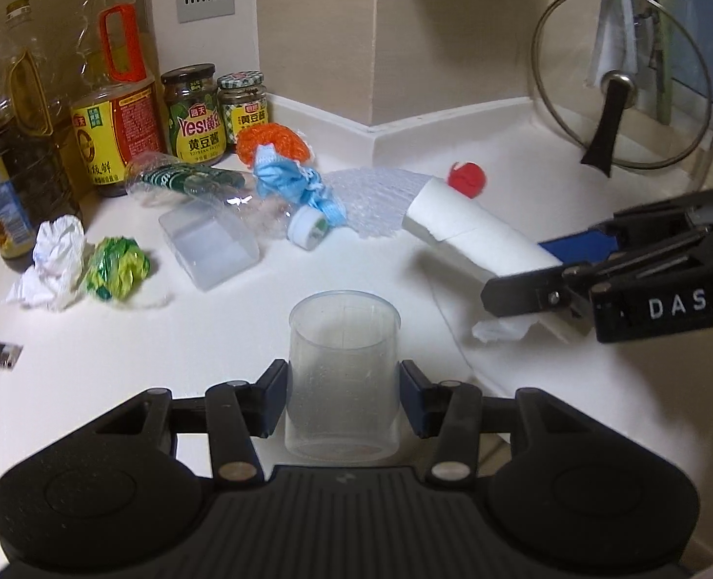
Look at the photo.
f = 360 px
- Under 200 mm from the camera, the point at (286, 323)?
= no
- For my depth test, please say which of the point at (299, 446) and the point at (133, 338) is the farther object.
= point at (133, 338)
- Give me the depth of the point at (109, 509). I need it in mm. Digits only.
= 42
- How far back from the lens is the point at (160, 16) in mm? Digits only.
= 296
